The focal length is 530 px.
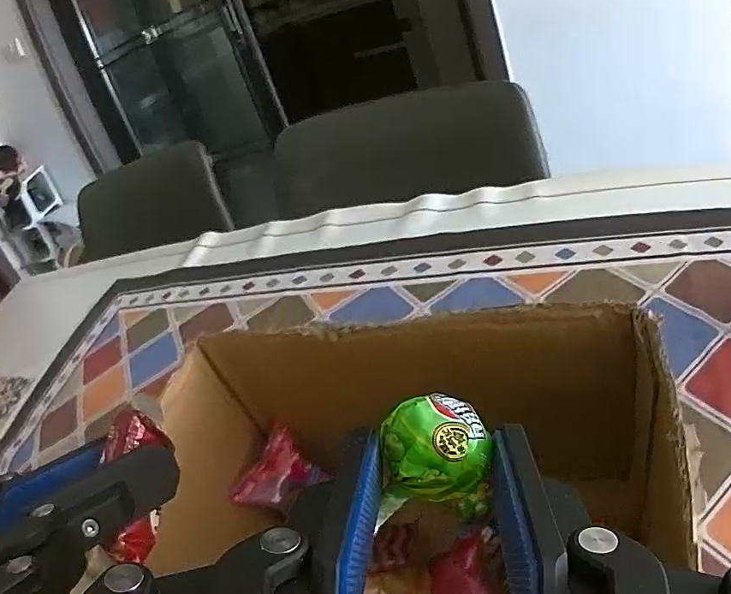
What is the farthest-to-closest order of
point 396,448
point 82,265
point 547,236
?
point 82,265 > point 547,236 > point 396,448

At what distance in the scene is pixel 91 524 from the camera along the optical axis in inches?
4.27

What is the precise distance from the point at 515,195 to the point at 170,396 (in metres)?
0.457

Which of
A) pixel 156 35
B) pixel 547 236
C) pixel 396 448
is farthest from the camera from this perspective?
pixel 156 35

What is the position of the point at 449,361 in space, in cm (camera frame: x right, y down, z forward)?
(3.9, 3.0, 24.1)

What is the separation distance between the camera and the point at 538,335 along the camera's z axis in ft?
0.711

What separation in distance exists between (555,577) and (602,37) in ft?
4.321

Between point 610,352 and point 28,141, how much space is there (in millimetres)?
2327

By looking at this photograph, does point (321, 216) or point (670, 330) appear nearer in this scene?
point (670, 330)

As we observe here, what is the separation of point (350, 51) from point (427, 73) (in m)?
1.919

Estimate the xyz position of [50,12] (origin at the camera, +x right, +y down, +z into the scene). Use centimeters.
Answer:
(-121.9, -104.3, 151.1)

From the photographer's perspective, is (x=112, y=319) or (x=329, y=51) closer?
(x=112, y=319)

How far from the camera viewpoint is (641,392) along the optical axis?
0.688 ft

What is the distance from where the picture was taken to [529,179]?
2.019ft

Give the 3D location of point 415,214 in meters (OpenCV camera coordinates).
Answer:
(0.059, -0.098, 0.621)

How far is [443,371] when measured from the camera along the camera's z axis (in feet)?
0.809

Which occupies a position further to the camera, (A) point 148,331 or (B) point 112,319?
(B) point 112,319

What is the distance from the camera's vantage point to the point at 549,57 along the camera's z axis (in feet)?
3.759

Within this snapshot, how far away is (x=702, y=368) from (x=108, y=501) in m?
0.364

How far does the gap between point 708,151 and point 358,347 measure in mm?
1355

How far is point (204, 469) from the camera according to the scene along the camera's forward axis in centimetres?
27.3

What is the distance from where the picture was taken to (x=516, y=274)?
0.474 m

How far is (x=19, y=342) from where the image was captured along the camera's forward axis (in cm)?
78.5
